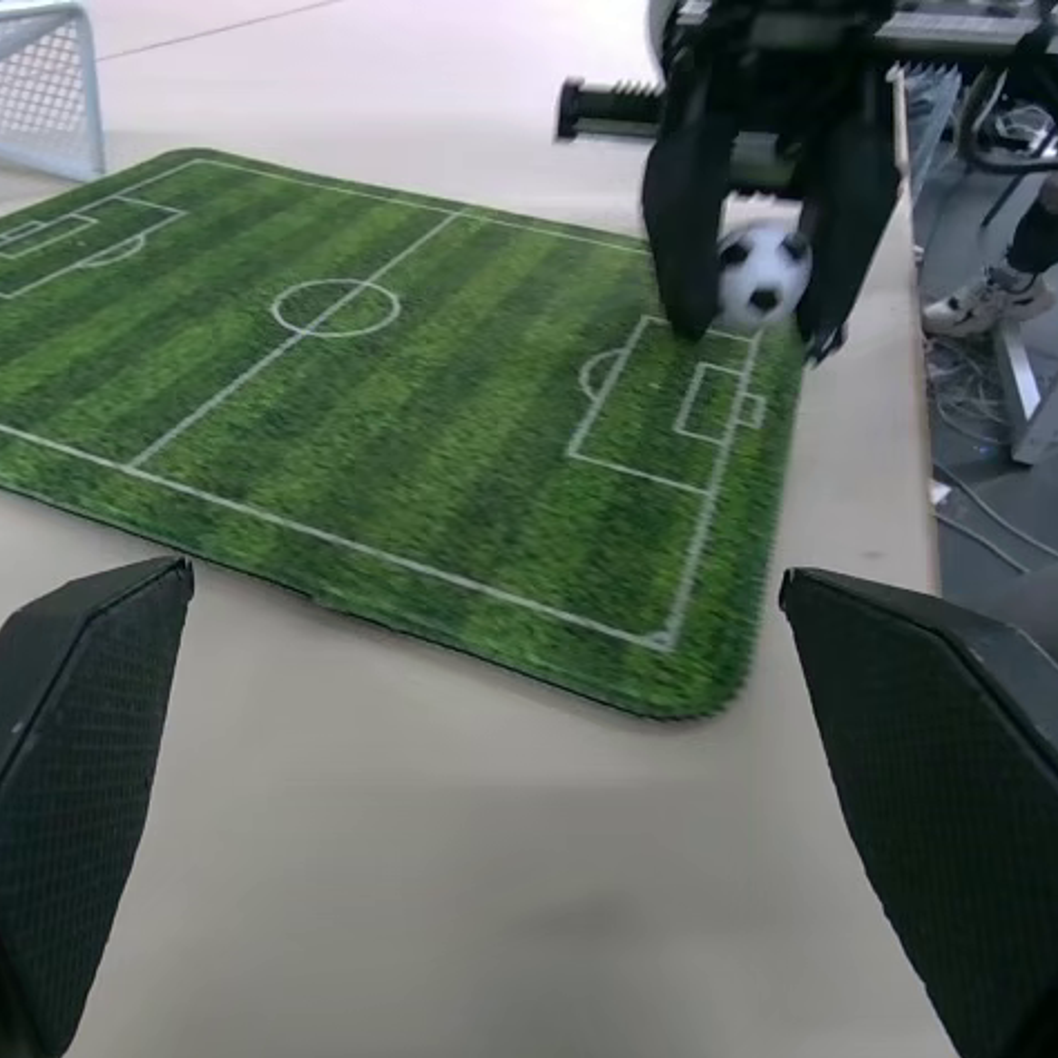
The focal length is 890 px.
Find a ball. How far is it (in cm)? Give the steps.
Position in the image: (764, 273)
Edge pixels: (762, 329), (765, 222)
Size in pixels = sqrt((765 - 762)^2 + (329 - 222)^2) = 107 px
True size ≈ 2.3 cm
Distance from the camera = focal length * true size / size in pixels = 890 * 2.3 / 107 = 19.1 cm
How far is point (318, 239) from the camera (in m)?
0.279
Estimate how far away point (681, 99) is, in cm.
21.0
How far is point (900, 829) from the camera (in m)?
0.079
